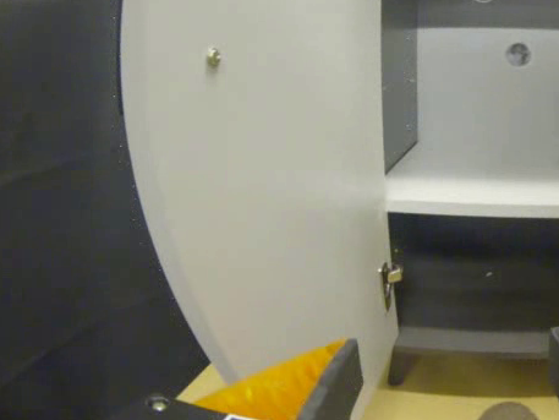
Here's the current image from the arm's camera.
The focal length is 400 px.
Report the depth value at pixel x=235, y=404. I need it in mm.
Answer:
approximately 114 mm
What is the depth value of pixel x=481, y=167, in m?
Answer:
approximately 0.387 m
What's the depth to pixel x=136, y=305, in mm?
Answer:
approximately 946 mm
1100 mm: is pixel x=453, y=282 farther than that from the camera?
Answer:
no
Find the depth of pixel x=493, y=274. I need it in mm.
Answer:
approximately 492 mm
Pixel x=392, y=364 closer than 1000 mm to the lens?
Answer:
yes
